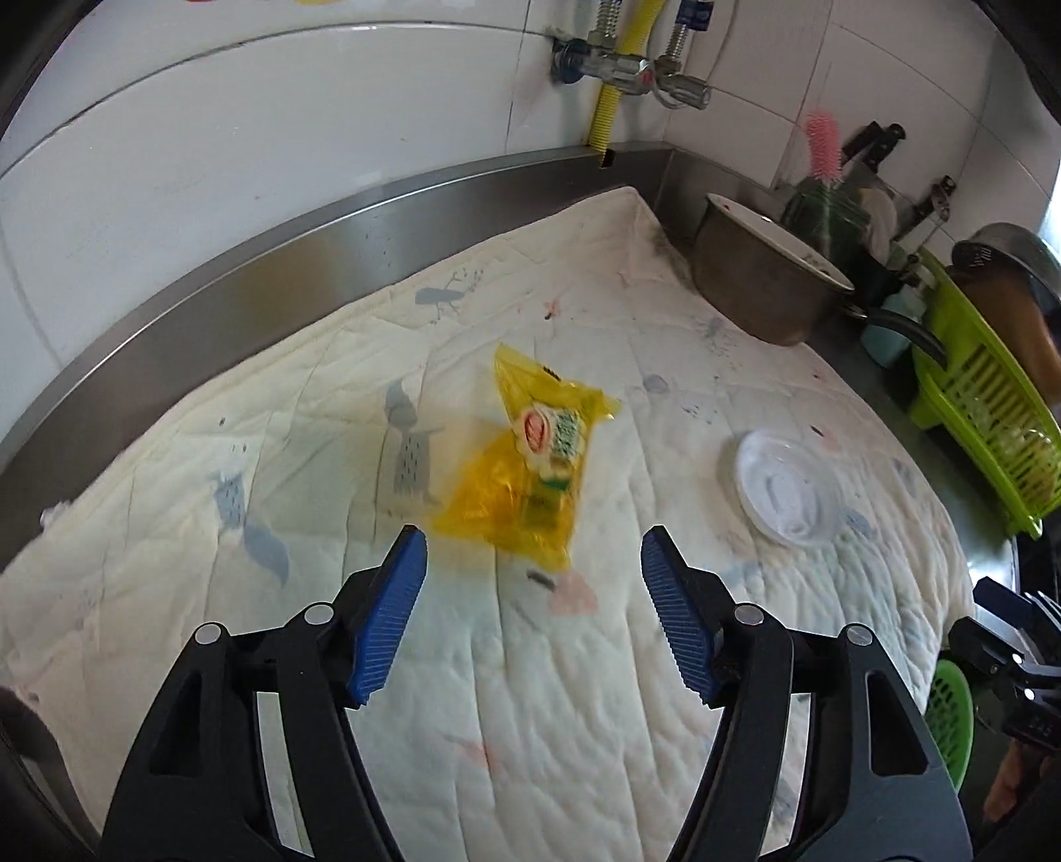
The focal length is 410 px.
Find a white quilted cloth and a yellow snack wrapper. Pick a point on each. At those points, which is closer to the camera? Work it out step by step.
White quilted cloth: pixel (536, 723), depth ≈ 15.1 cm
Yellow snack wrapper: pixel (517, 495), depth ≈ 17.9 cm
Comparison: 15.1 < 17.9
Closer: white quilted cloth
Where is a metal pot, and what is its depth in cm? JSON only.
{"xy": [753, 270], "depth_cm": 32.1}
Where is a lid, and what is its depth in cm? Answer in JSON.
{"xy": [786, 489], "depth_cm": 25.2}
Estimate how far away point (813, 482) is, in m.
0.259
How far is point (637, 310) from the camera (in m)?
0.353
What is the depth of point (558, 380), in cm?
20.8
